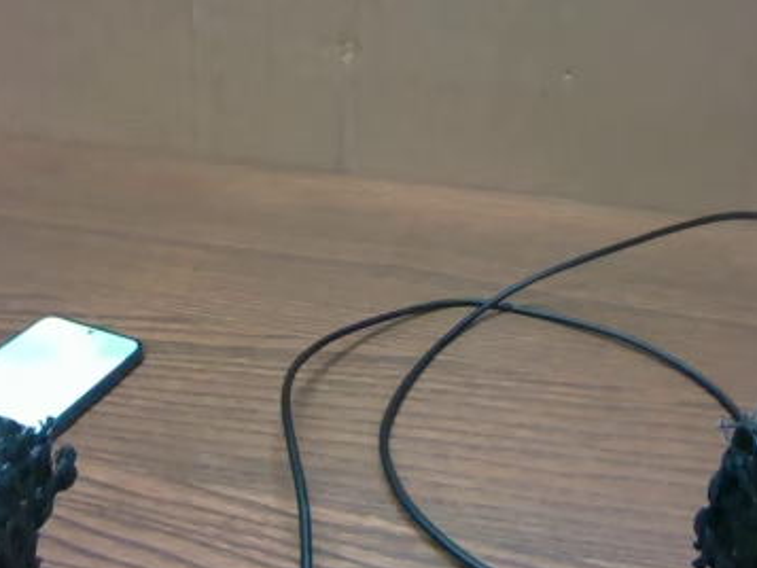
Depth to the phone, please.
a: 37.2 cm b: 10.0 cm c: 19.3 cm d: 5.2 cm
a
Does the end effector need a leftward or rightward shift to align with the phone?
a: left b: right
a
